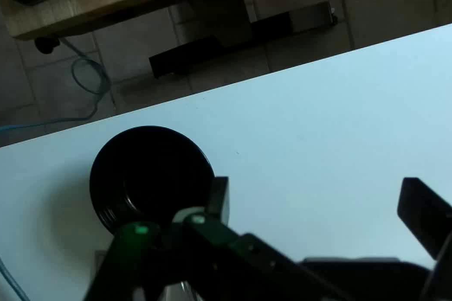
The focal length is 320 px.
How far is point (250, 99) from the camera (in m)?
0.476
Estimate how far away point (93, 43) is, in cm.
123.6
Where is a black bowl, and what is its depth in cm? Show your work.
Location: (152, 175)
Endpoints: (94, 208), (198, 148)
Size in pixels = sqrt((198 - 94)^2 + (208 - 148)^2) = 120 px
Actual size: about 17.2 cm
Distance = focal length * actual size / size in pixels = 320 * 17.2 / 120 = 45.9 cm
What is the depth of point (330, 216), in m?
0.492
